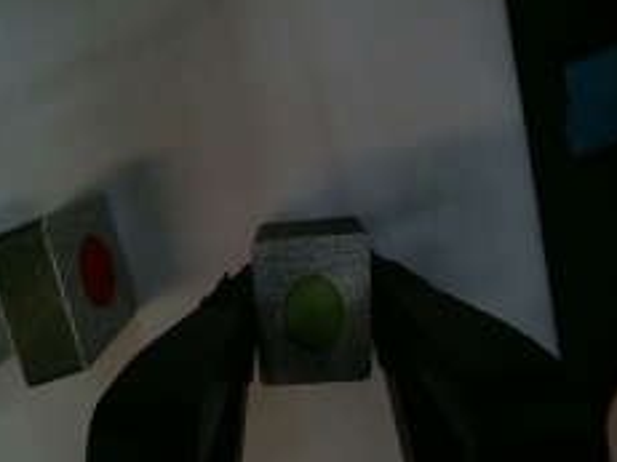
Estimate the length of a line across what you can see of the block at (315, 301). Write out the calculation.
Actual size ≈ 3.3 cm
Opposite edges: (257, 305), (369, 298)
Size in the image = √((369 − 257)² + (305 − 298)²) = 112 px
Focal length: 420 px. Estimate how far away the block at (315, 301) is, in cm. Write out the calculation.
Depth = focal length × actual size / size in the image = 420 × 3.3 / 112 = 12.4 cm
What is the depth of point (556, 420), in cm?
7.1
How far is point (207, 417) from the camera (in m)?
0.076
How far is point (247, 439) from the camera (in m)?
0.161
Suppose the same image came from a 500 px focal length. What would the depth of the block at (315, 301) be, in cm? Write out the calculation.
Depth = focal length × actual size / size in the image = 500 × 3.3 / 112 = 14.7 cm
